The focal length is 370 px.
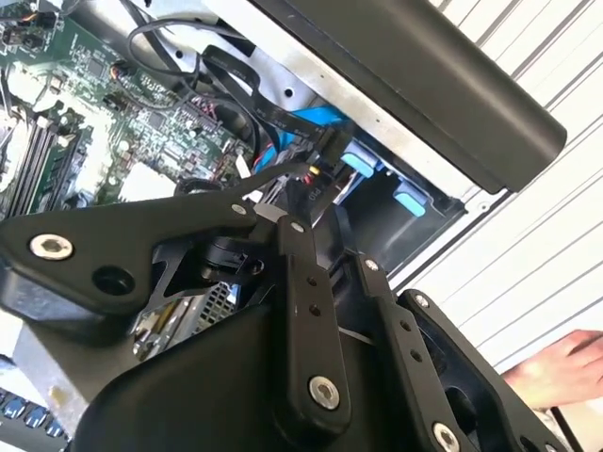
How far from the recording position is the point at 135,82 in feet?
0.99

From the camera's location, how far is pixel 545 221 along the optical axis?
0.34 meters

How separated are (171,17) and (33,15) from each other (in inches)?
6.36

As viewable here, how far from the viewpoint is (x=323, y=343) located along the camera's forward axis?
0.255ft

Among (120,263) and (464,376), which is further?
(464,376)

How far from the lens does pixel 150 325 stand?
16.18 inches

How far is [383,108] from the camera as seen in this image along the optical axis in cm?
14.9

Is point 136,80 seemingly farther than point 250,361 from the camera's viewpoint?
Yes

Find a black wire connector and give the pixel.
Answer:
(315, 174)

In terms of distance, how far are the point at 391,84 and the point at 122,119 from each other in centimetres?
26.0

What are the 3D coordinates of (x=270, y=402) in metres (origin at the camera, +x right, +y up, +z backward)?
(-0.005, -0.032, -0.067)

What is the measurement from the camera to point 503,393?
0.09 meters

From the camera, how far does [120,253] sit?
7.5 centimetres

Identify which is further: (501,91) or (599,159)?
(599,159)

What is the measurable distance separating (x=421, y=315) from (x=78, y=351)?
0.293ft

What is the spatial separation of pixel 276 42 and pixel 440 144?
7.7 cm

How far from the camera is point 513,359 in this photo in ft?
1.38

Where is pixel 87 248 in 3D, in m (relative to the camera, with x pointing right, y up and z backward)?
(-0.041, -0.005, -0.072)
